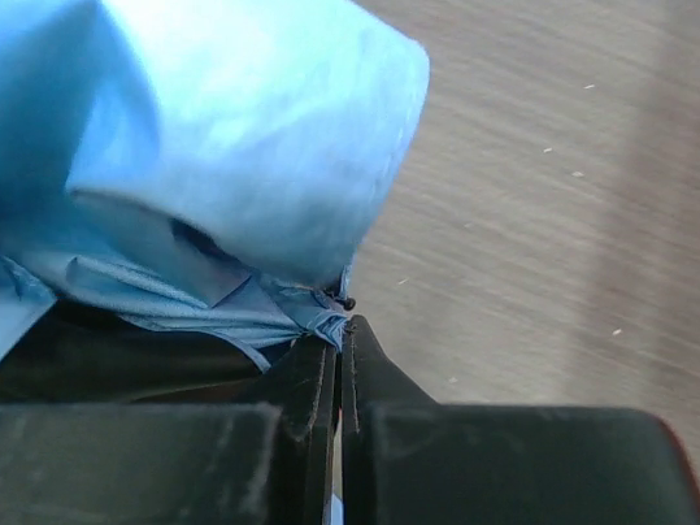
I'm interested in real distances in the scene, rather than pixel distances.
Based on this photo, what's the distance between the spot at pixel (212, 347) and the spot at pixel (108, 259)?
34 mm
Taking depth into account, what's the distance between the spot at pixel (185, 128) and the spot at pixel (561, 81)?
276 mm
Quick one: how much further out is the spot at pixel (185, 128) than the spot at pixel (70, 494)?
70 mm
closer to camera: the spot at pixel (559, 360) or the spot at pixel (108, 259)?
the spot at pixel (108, 259)
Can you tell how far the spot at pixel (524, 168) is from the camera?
286 mm
